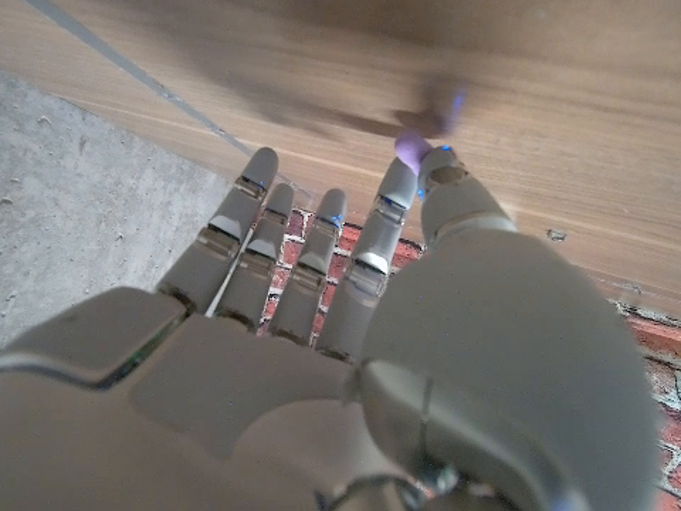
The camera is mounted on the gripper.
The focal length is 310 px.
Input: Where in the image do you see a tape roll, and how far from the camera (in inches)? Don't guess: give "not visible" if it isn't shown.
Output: not visible
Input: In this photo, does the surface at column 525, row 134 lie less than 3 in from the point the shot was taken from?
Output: Nope.
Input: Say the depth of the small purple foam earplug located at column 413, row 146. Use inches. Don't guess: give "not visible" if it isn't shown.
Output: 5.1 in.
